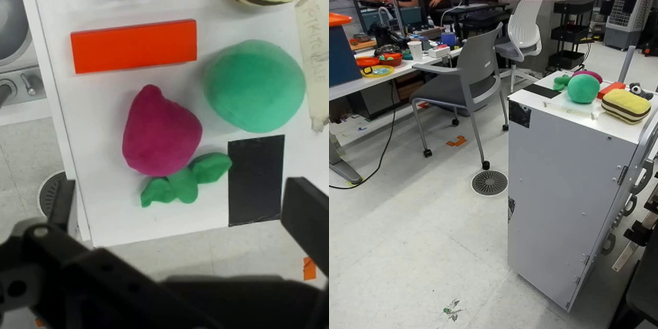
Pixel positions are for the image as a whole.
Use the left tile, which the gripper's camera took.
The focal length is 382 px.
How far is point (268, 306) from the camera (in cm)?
8.7
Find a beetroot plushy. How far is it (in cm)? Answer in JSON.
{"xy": [161, 135], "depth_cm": 27.9}
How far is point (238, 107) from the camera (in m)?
0.261
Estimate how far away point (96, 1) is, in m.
0.278
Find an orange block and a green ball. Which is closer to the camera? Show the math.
Orange block: pixel (134, 46), depth ≈ 28.0 cm
Green ball: pixel (256, 85), depth ≈ 25.2 cm
Compare the depths: 25.2 < 28.0
Answer: green ball
